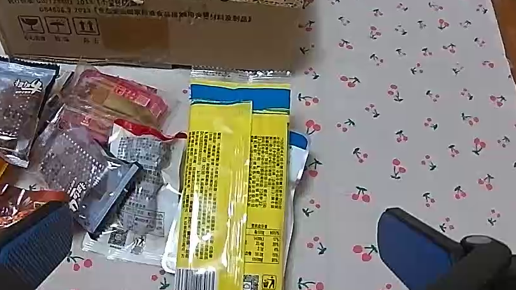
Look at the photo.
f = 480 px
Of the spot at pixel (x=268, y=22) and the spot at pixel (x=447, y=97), the spot at pixel (x=447, y=97) is lower.
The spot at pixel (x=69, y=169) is 2.3 cm above the table.
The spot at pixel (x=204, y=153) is 4.2 cm above the table.
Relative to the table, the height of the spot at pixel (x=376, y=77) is 0.0 cm.
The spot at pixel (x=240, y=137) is 4.6 cm above the table.
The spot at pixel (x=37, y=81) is 3.8 cm above the table.
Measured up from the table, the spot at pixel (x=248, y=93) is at 5.0 cm.
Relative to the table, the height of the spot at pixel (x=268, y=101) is 5.0 cm.
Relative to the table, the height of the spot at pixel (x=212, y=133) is 4.4 cm.
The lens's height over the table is 29.8 cm.
